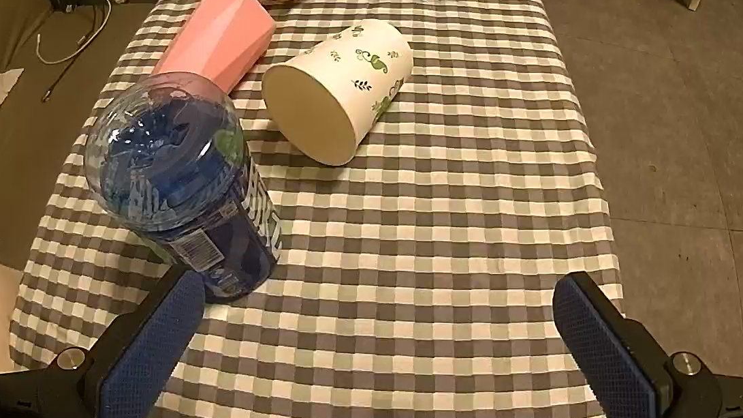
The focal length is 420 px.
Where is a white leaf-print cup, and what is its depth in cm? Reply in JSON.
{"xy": [339, 99], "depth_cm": 21.5}
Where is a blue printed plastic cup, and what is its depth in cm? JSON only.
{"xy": [189, 190], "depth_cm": 14.5}
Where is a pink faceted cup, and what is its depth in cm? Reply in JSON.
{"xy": [214, 40], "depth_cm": 26.3}
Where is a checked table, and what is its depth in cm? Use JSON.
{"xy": [436, 211], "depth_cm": 24.3}
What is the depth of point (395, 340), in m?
0.199
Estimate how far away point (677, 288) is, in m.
0.684
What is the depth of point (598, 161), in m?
0.881
